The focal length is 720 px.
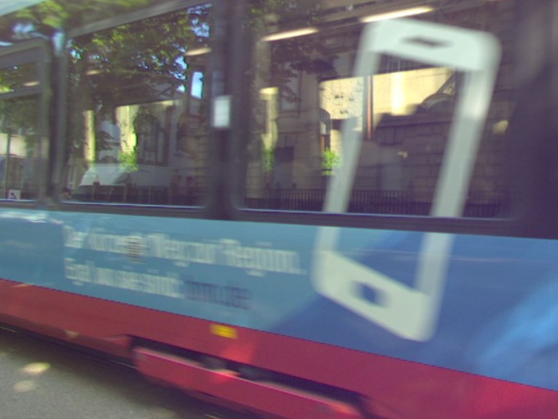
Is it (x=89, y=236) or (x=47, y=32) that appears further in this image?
(x=47, y=32)

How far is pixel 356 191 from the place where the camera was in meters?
3.36

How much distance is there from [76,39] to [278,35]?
1921 millimetres

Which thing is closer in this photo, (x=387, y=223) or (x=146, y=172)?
(x=387, y=223)

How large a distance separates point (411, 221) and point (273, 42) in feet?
13.9

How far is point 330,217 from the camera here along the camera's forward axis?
345 cm

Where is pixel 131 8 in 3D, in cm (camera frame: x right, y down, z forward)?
(-94, -128, 487)

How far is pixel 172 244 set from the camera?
4461 mm

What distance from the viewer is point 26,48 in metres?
6.00

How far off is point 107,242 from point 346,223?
2177 mm

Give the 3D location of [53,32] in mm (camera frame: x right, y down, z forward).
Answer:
(-1616, -1269, 5613)

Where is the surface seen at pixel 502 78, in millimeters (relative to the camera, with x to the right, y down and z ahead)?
(887, -506, 2740)

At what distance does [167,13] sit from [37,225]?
212 centimetres

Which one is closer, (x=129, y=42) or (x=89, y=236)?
(x=129, y=42)

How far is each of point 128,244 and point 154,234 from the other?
34cm

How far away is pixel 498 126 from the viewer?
331cm

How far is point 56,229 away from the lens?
5549mm

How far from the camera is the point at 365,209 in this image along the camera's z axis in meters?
3.29

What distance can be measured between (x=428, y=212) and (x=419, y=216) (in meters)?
0.05

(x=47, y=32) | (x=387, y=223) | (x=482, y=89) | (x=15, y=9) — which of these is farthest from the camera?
(x=15, y=9)

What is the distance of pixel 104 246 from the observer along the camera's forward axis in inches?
199

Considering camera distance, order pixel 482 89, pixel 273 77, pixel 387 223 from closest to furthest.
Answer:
1. pixel 482 89
2. pixel 387 223
3. pixel 273 77

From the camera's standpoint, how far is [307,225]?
3569 millimetres
